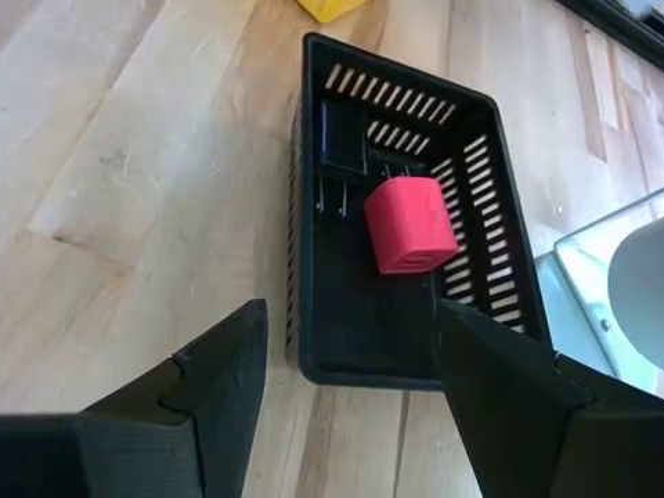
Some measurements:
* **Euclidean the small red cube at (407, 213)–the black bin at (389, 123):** 0.064 m.
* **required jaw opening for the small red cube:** 0.039 m.
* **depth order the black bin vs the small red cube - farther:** The black bin.
